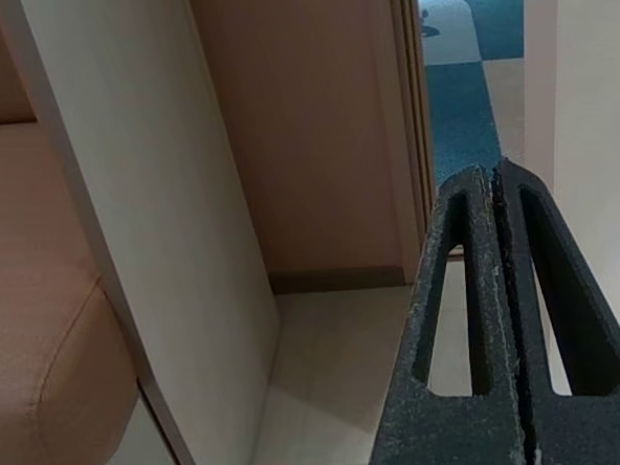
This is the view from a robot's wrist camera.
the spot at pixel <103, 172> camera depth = 70.9 cm
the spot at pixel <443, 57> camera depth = 209.2 cm
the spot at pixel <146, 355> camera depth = 75.8 cm
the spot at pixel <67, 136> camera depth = 65.3 cm
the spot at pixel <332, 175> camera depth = 117.8 cm
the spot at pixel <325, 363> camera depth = 116.7 cm
